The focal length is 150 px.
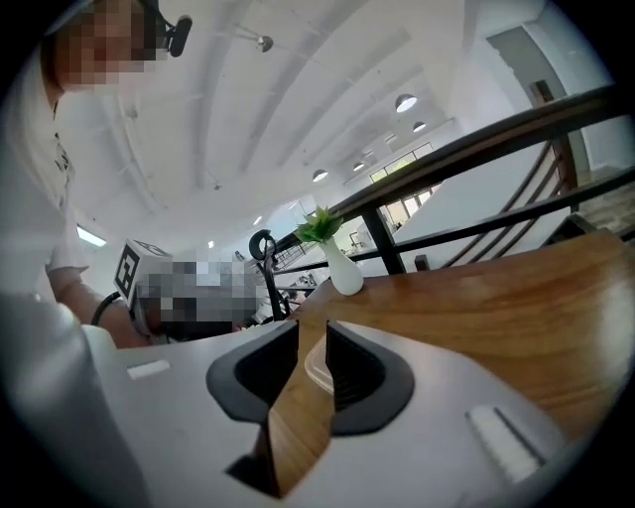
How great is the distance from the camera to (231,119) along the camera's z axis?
2372 mm

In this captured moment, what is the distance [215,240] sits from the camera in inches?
164.39

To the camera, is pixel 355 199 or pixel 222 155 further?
pixel 222 155

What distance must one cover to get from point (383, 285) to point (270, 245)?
718 millimetres

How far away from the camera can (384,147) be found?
4954mm

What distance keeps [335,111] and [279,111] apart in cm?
174.5

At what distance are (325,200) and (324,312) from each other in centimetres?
651.8

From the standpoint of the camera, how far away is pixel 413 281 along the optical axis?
0.39m

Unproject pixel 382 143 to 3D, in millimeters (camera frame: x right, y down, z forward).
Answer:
(2686, -4127, 4874)

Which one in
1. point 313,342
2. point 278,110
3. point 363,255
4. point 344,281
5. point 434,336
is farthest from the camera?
point 278,110

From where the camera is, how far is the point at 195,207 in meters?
3.67

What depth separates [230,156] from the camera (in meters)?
3.46

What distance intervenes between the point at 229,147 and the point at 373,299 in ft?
14.78

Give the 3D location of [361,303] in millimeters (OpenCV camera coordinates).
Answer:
(147, 167, 435)

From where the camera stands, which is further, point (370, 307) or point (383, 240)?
point (383, 240)

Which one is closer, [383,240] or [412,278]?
[412,278]

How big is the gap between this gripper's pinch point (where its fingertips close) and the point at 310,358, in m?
0.24

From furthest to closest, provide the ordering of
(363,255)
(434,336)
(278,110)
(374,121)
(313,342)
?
(374,121) → (278,110) → (363,255) → (313,342) → (434,336)

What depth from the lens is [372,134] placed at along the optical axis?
184.86 inches

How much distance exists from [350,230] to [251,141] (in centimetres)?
568.6

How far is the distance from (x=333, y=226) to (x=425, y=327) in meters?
0.35

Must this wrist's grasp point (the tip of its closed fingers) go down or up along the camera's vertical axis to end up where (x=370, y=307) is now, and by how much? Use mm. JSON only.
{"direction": "down", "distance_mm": 112}

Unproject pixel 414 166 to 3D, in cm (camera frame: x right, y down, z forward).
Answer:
(26.7, -22.0, 32.6)

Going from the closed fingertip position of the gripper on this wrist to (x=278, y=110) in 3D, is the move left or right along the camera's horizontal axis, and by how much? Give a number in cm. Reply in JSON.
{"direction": "left", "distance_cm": 84.2}

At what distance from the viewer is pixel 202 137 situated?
88.58 inches

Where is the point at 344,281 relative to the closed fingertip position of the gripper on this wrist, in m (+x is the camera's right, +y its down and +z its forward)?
(0.107, 0.052, 0.368)

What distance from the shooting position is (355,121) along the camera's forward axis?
162.94 inches
